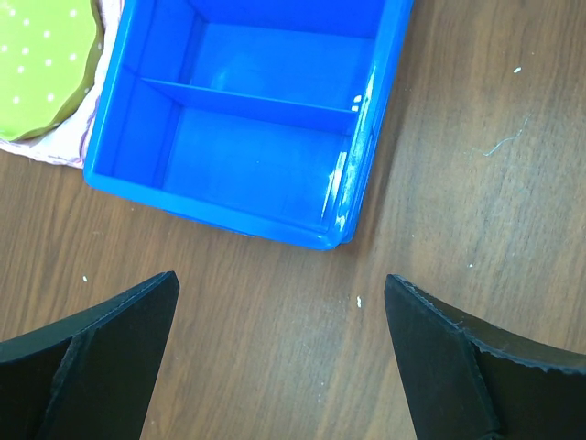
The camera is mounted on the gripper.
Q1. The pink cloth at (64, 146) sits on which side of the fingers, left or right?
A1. Left.

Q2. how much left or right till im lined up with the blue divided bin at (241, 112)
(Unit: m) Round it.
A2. 0.04m to the left.

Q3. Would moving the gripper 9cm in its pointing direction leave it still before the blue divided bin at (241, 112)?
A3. Yes.

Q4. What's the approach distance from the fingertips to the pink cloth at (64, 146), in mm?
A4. ~188mm.

